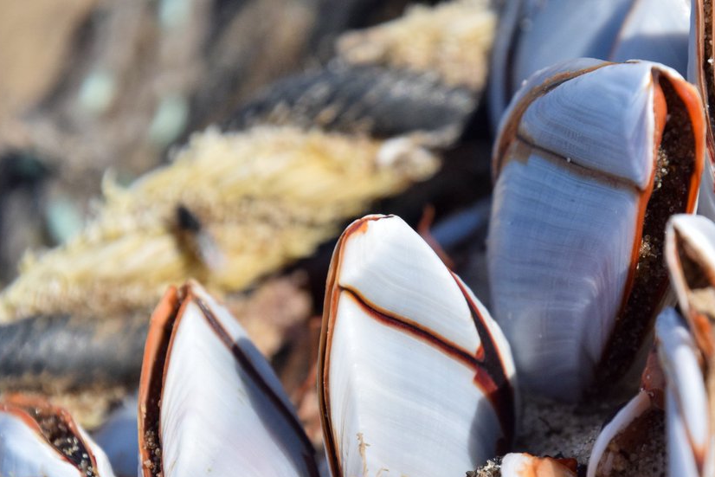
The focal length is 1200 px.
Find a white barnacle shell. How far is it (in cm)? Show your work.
Pixel: (587, 216)
Edge pixels: (550, 394), (621, 63)
Size in pixels = sqrt((621 - 550)^2 + (394 - 63)^2) = 339 px
Actual size: about 3.2 cm
Depth = focal length * actual size / size in pixels = 1200 * 3.2 / 339 = 11.3 cm
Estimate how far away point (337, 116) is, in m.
0.161
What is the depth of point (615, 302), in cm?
11.4
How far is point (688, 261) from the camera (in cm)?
9.4
